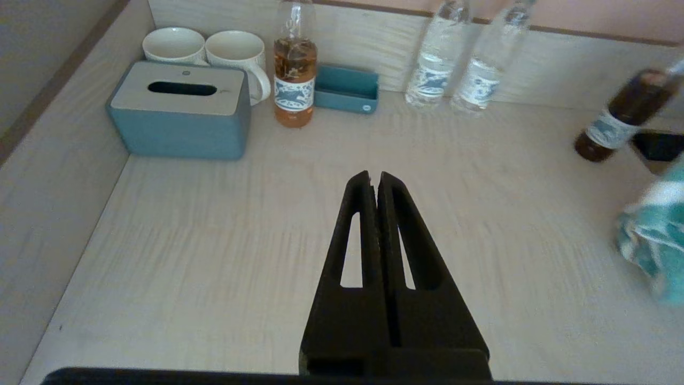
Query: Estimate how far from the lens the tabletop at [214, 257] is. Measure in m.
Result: Estimated at 0.429 metres.
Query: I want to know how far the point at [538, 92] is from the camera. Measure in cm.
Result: Depth: 71.3 centimetres.
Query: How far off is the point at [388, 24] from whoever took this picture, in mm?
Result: I'd say 576 millimetres.
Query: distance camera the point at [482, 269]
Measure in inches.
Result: 18.5 inches from the camera.
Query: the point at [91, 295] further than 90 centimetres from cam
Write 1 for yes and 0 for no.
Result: 0
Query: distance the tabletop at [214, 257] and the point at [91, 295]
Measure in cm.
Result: roughly 13.2 centimetres
